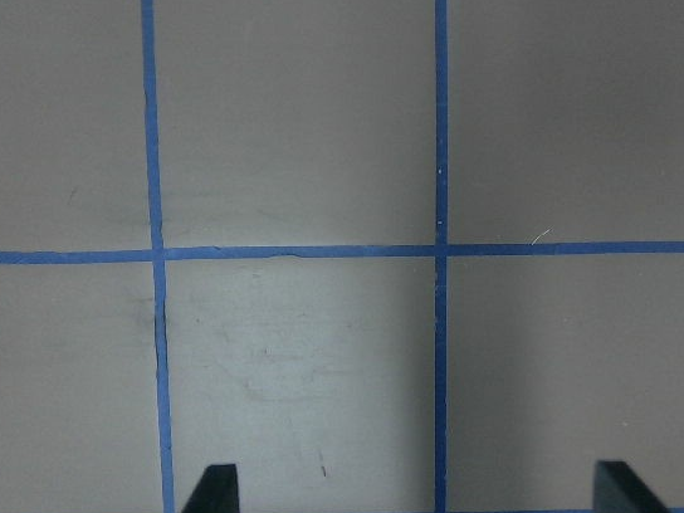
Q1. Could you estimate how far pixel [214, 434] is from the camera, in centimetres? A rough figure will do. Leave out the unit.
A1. 51

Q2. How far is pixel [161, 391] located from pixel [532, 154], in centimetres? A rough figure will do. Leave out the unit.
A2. 38

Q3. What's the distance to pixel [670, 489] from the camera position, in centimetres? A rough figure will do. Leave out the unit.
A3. 50

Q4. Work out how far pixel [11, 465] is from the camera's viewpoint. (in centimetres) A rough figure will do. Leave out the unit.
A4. 52

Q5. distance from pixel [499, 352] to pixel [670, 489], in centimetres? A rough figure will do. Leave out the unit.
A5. 20

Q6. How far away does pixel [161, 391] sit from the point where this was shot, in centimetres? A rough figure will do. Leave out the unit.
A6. 51

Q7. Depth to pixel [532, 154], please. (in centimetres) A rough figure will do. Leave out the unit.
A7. 48

